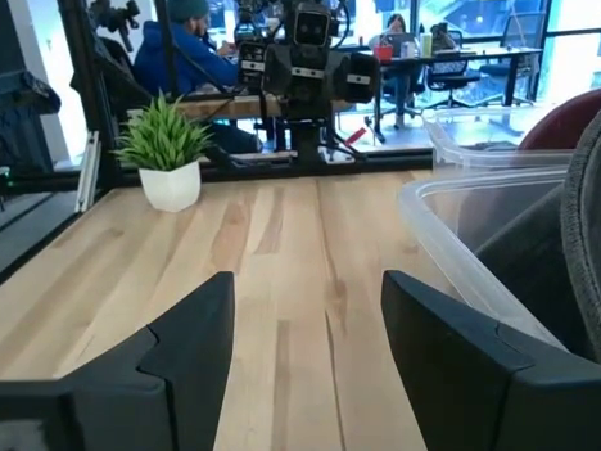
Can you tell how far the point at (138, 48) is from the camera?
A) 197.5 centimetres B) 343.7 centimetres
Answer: A
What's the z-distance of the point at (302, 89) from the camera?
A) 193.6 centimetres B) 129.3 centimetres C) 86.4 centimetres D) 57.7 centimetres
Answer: D
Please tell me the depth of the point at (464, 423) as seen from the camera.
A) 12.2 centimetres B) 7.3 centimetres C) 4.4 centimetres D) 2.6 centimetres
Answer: B
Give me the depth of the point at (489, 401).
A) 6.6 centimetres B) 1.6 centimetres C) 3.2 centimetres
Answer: A
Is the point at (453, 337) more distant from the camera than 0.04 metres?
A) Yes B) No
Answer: A
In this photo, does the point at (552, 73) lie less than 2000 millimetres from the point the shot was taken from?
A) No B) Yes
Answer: A
